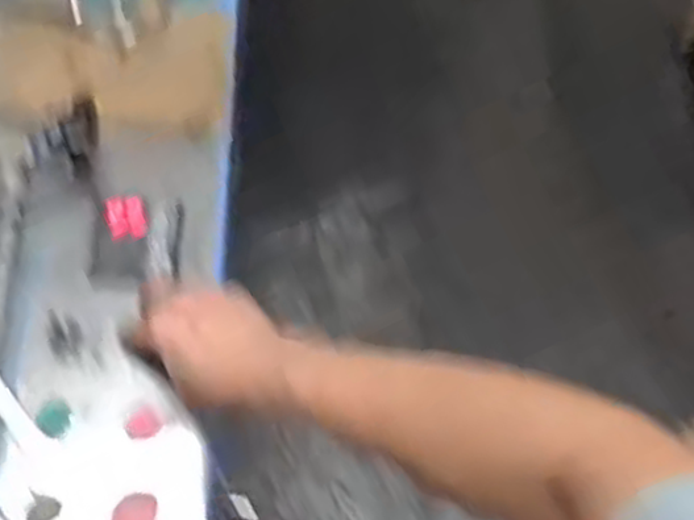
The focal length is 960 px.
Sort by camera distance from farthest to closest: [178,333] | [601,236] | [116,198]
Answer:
[601,236], [116,198], [178,333]

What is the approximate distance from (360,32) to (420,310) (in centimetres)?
49.4

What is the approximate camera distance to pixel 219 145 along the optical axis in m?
0.812

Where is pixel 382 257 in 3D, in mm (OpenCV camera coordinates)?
(58, -4, 1691)

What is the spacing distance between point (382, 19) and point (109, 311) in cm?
104.5

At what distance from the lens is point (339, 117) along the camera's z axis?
5.360ft

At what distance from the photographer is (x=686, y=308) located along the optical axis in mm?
1574

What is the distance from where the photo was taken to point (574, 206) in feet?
5.347

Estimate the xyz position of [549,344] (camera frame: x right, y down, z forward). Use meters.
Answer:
(0.346, 0.146, 1.682)

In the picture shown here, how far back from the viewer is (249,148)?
5.325ft

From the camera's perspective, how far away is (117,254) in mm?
755

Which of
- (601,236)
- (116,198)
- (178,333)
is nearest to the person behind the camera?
(178,333)

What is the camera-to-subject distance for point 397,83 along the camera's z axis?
1.662 metres

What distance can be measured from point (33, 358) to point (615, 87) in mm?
1205

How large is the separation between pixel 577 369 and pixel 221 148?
102.6 centimetres

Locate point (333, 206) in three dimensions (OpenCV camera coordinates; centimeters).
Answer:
(-2.7, -9.4, 167.8)

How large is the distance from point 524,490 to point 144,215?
41.3 cm

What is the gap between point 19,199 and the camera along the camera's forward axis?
2.557 feet

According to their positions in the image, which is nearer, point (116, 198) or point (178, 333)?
point (178, 333)

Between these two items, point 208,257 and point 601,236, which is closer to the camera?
point 208,257

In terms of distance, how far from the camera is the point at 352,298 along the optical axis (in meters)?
1.680

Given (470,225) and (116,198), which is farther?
(470,225)

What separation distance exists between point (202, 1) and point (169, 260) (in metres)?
0.267
